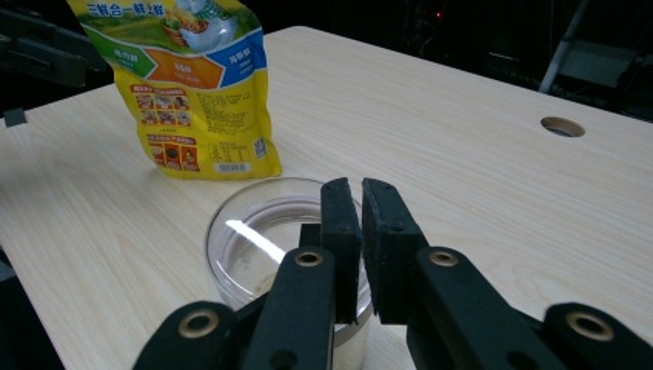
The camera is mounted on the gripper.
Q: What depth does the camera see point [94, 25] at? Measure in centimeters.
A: About 25 centimeters.
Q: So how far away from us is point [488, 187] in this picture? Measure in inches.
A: About 13 inches.
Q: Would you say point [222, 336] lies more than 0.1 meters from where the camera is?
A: Nope.
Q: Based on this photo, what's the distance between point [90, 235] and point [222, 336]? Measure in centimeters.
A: About 29 centimeters.
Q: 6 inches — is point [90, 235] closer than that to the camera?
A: Nope.
